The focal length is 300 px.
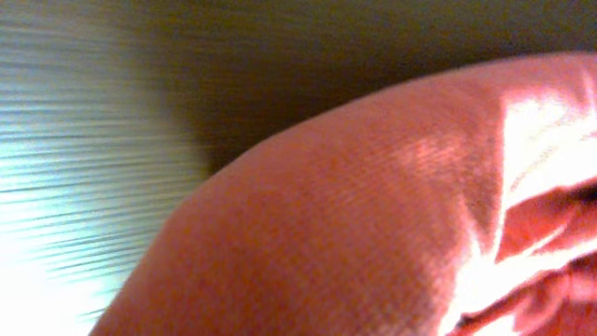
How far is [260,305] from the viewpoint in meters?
0.061

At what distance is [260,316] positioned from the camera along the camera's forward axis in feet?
0.197

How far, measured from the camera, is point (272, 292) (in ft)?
0.206

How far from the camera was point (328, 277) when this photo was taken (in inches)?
2.62

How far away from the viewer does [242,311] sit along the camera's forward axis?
6.0 centimetres
